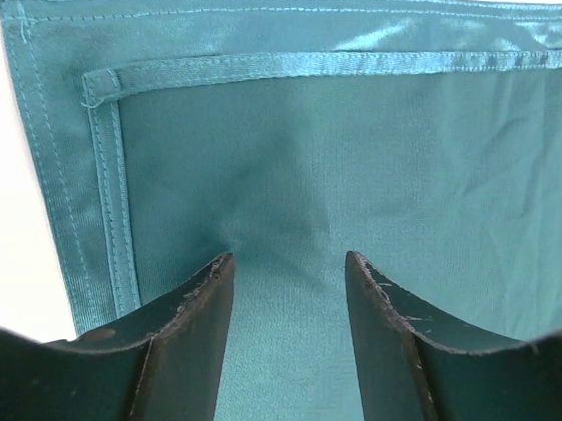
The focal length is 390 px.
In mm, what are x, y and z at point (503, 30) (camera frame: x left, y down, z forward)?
(-106, -86, 183)

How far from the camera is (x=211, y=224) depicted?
149 mm

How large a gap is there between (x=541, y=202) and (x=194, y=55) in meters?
0.199

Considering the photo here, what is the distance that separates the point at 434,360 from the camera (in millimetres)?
55

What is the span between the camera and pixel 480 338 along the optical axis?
67 mm

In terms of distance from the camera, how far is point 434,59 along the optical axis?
0.565 feet

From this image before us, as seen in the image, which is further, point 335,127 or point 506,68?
point 506,68

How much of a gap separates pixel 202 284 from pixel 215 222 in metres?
0.043

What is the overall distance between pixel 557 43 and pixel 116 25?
211mm

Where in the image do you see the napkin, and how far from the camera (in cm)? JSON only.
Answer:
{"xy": [369, 171], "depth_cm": 17.0}

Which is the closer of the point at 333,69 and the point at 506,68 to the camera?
the point at 333,69

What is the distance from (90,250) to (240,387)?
0.279 ft

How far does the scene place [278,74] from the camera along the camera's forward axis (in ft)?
0.483

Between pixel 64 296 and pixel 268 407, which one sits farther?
pixel 268 407

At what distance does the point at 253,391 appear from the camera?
0.558 ft

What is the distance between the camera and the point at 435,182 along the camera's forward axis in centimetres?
18.4

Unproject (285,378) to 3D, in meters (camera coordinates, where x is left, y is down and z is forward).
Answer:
(-0.002, 0.076, 0.175)

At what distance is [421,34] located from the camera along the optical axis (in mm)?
167
